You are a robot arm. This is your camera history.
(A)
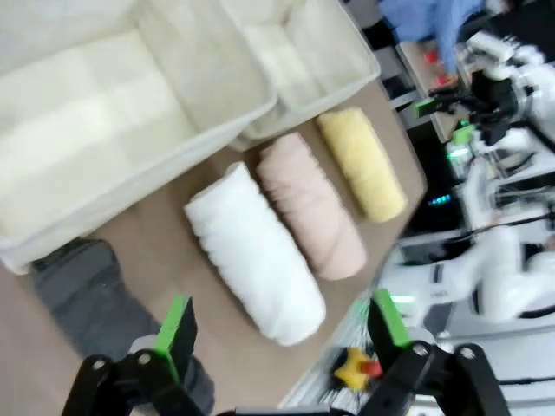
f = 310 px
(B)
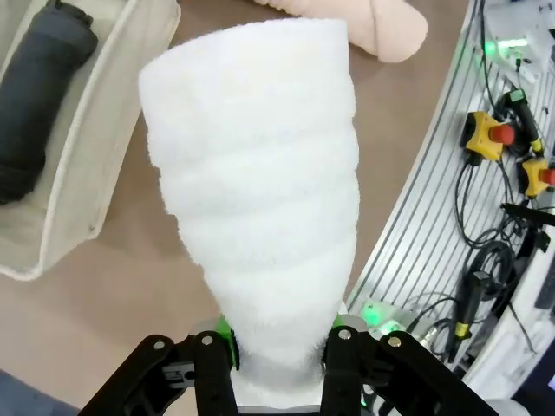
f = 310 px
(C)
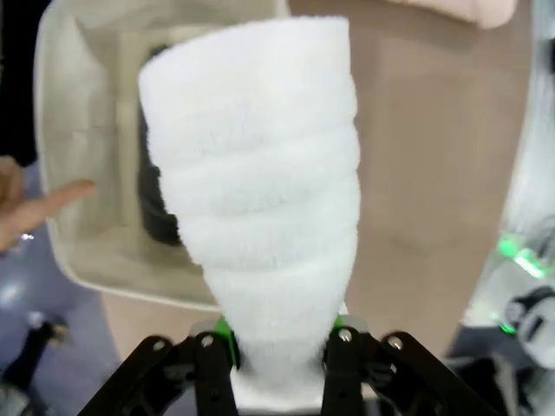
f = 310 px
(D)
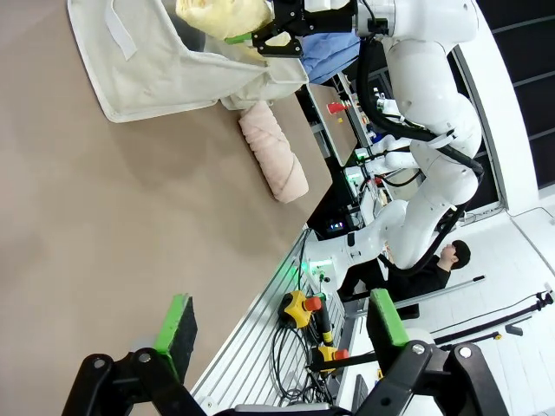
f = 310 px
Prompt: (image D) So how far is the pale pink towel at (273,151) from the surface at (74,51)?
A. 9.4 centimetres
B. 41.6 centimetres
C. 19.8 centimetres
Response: B. 41.6 centimetres

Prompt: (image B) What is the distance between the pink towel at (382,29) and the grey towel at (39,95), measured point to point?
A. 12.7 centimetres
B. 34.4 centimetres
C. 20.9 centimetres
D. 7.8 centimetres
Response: B. 34.4 centimetres

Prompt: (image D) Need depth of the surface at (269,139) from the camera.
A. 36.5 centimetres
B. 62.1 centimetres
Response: B. 62.1 centimetres

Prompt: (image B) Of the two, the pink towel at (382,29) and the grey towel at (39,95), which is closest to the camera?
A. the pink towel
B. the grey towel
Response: B. the grey towel

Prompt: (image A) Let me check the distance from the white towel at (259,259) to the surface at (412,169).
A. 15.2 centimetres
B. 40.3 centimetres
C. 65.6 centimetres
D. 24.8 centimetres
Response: C. 65.6 centimetres

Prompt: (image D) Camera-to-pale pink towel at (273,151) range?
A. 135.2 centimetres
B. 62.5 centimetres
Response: B. 62.5 centimetres

